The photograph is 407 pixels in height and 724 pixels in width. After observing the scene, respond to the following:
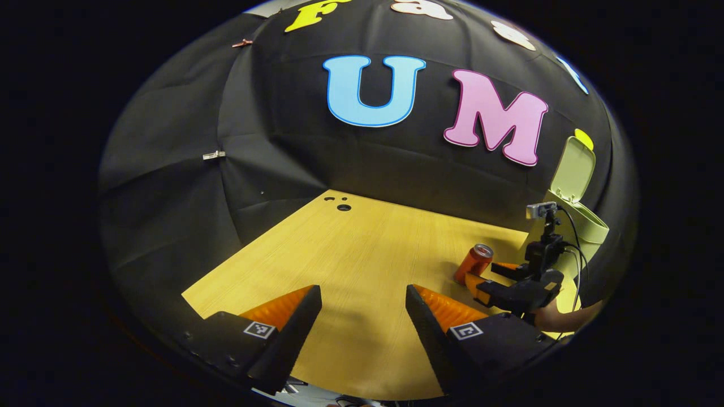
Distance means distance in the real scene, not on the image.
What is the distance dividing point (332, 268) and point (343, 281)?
0.170 ft

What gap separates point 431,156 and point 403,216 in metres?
0.272

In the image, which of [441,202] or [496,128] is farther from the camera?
[441,202]

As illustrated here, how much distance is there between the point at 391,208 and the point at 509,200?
47.8 cm

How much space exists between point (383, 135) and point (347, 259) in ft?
1.505

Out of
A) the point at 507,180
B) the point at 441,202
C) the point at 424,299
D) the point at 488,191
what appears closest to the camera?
the point at 424,299

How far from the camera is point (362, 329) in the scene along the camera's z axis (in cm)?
25.6

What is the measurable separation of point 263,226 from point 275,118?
0.572 meters

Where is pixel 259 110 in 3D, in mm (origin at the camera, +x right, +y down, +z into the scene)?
(-432, -472, 562)

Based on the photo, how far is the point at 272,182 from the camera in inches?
28.80

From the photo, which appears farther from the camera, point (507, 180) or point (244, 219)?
point (244, 219)

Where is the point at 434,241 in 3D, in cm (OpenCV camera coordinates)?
(22.9, 11.4, 53.6)

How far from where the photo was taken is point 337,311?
0.289m

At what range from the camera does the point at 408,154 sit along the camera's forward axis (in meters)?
0.578

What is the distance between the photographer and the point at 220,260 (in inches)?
25.48

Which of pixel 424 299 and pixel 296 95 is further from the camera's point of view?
pixel 296 95

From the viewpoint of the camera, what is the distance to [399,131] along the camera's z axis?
54.0cm

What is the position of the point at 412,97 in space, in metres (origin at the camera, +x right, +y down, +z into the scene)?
(0.159, -0.401, 0.453)

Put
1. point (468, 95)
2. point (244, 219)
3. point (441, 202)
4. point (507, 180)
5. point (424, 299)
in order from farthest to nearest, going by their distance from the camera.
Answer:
point (244, 219), point (441, 202), point (507, 180), point (468, 95), point (424, 299)

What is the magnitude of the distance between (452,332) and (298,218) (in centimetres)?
59.0

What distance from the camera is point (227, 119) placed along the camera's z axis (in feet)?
1.614

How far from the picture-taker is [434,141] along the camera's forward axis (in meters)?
0.522

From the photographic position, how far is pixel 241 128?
555mm
